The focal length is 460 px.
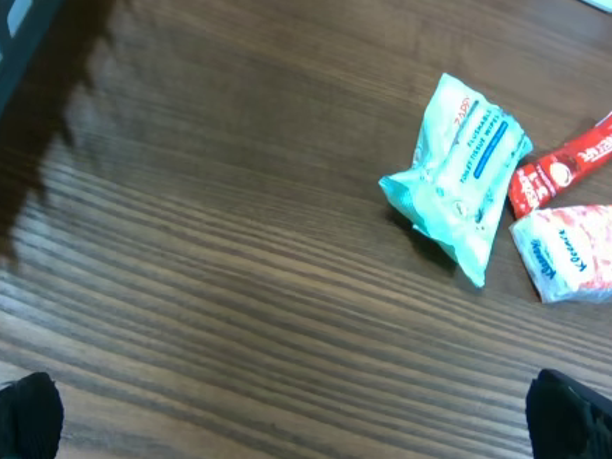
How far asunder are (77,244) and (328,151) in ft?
0.506

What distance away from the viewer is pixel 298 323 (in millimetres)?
238

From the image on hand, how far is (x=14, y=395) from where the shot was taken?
0.078 m

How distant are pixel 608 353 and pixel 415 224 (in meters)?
0.152

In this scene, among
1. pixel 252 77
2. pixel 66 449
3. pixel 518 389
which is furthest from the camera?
pixel 252 77

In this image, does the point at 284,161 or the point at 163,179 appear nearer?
the point at 163,179

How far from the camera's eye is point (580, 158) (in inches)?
12.98

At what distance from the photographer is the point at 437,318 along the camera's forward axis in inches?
10.28

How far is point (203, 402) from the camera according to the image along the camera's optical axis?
0.210 m

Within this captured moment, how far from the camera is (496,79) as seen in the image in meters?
0.364

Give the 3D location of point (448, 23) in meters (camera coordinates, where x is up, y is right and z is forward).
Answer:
(0.171, 0.118, 0.378)

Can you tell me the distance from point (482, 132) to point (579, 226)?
8.3 centimetres

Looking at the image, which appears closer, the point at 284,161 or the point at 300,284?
the point at 300,284

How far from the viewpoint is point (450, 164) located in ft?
0.877

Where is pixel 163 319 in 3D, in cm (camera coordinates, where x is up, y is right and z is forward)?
(-4.4, -7.0, 22.0)

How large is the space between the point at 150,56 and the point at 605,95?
0.373 m

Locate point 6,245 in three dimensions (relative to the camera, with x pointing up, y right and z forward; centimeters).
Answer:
(-0.8, -14.4, 21.4)

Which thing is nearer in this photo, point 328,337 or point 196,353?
point 196,353

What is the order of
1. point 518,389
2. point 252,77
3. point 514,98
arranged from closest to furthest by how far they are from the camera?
point 518,389 → point 252,77 → point 514,98

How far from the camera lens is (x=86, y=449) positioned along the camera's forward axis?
189 mm

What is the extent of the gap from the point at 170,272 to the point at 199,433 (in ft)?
0.258

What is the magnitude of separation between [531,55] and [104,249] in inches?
14.62

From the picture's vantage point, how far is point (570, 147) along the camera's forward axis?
13.13 inches
